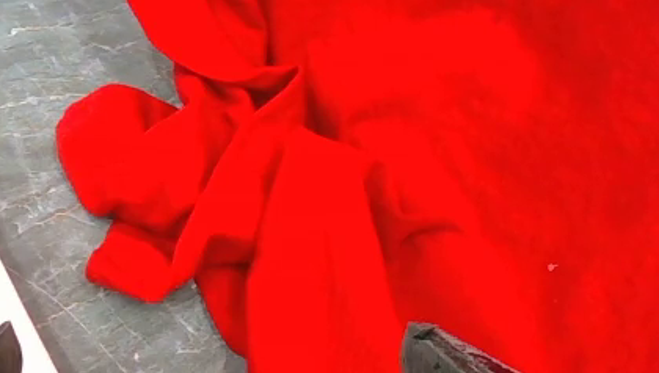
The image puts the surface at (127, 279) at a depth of 9.4 in.
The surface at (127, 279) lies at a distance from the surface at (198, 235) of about 1.2 in.
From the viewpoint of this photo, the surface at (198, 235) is 9.5 in away.
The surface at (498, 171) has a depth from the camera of 10.7 in.
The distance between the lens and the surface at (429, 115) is 11.1 in.
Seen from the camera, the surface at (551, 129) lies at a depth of 10.4 in.
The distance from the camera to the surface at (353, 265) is 9.4 in.
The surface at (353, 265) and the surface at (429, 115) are 3.0 in apart.
